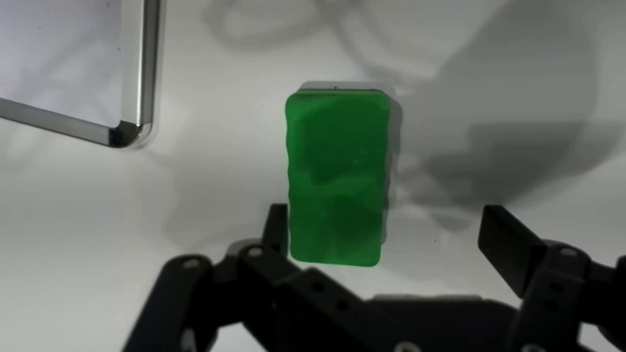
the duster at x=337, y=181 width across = 2.1 in
